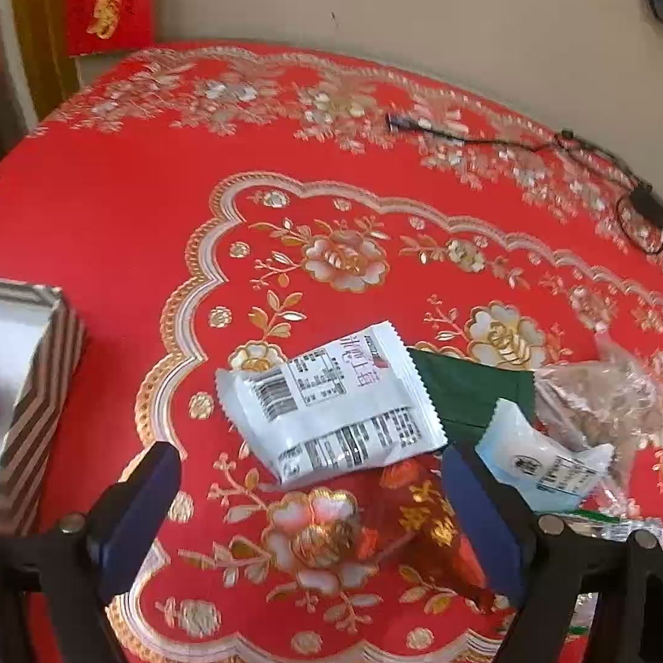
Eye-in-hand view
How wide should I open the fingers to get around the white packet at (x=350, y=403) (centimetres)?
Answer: 5.2 cm.
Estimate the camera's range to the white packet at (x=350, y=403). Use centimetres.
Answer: 14.4 cm.
